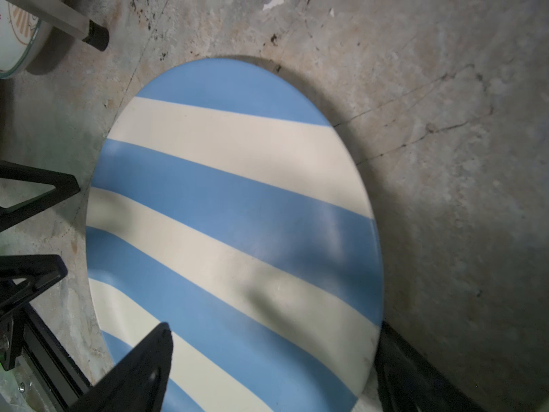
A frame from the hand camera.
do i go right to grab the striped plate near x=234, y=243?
No
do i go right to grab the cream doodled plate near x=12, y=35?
No
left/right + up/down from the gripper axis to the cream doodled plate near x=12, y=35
Left 26.4cm, up 12.4cm
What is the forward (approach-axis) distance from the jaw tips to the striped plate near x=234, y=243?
3.3cm
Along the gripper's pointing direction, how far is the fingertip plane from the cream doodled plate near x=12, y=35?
22.9cm
